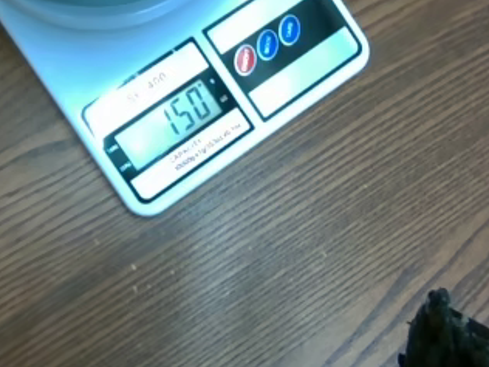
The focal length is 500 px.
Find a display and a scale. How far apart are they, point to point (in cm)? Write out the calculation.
Display: at (181, 115), depth ≈ 24.8 cm
Scale: at (181, 72), depth ≈ 24.9 cm
Difference across the image ≈ 2.1 cm
Depth difference = 24.9 − 24.8 = 0.1 cm
Total distance = √(difference across the image² + depth difference²) = √(2.1² + 0.1²) = 2.1 cm
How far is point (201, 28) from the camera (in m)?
0.25
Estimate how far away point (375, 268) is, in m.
0.26
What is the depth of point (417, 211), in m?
0.27
